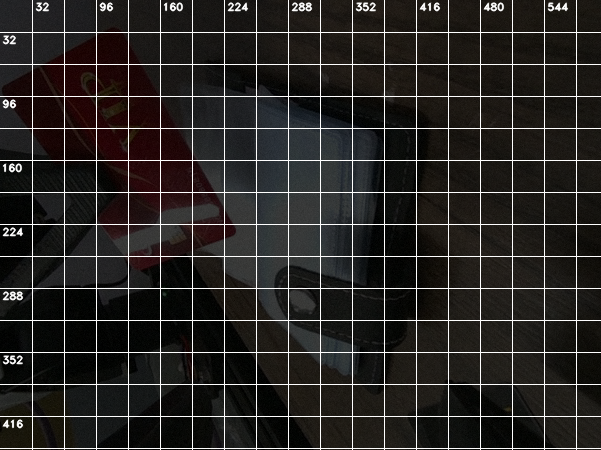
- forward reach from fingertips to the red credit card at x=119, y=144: 88 mm
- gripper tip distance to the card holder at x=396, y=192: 62 mm
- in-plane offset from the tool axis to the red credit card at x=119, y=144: left by 79 mm and up by 43 mm
